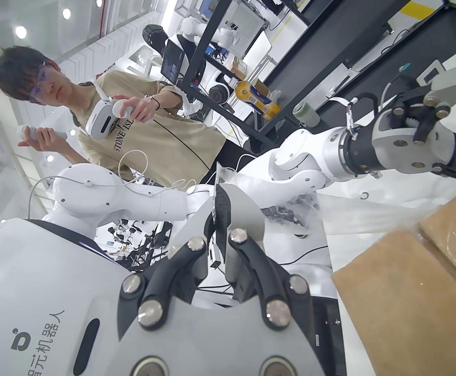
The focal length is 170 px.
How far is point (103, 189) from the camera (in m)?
0.335
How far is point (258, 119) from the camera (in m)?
0.676
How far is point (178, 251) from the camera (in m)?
0.079
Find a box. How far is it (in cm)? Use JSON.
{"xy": [398, 290], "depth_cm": 16.5}
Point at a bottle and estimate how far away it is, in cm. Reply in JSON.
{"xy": [247, 93], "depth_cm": 56.1}
